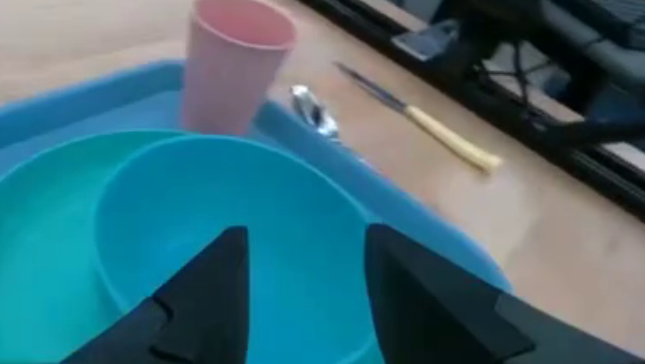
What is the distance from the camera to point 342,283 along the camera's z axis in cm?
29.5

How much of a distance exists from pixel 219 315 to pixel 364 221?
23.0 cm

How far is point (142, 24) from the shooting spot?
55.4cm

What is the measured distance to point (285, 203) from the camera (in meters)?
0.316

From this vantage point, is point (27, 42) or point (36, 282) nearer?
point (36, 282)

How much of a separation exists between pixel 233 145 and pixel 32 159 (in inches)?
4.88

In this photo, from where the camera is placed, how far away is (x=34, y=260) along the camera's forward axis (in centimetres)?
29.5

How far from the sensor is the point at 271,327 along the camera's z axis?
30.5cm

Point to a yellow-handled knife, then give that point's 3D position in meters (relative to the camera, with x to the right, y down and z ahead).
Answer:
[425, 118], at (0.106, -0.067, 0.592)

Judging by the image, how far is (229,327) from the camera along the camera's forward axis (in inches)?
3.05

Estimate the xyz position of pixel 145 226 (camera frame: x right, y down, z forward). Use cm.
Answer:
(-9.6, 2.4, 28.7)

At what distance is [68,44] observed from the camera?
478 mm

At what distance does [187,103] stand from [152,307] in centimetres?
36.2

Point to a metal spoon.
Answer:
(310, 113)

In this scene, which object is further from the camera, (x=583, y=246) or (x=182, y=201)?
(x=583, y=246)

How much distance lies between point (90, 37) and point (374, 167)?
29.9cm

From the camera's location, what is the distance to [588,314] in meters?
0.453

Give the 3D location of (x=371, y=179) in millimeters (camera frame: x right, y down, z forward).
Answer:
(37, -3, 449)

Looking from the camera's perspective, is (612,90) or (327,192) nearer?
(327,192)
